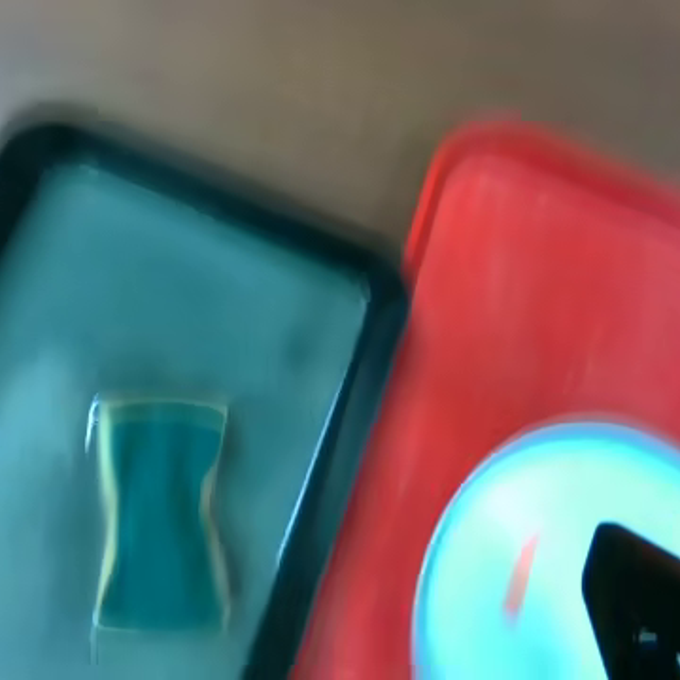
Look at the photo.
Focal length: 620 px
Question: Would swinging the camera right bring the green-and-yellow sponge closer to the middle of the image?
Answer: no

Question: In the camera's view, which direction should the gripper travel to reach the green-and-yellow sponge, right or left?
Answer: left

